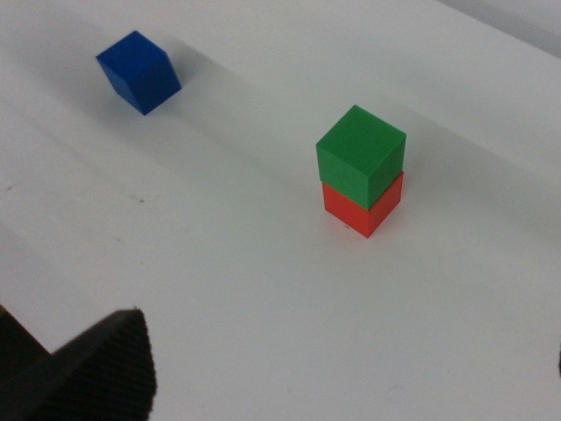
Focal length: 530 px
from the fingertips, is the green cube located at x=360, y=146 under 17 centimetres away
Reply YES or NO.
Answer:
NO.
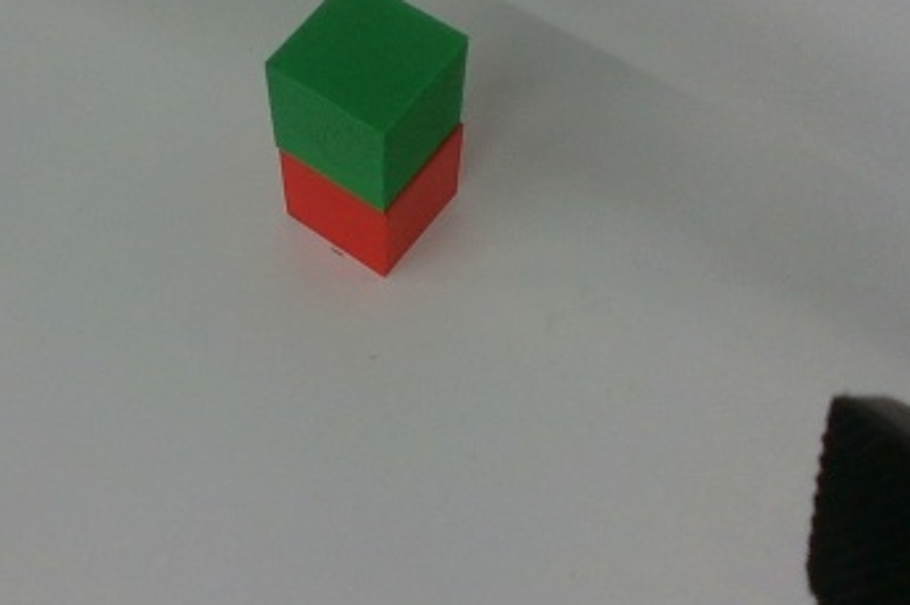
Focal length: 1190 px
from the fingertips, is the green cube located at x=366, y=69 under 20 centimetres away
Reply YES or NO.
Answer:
NO.
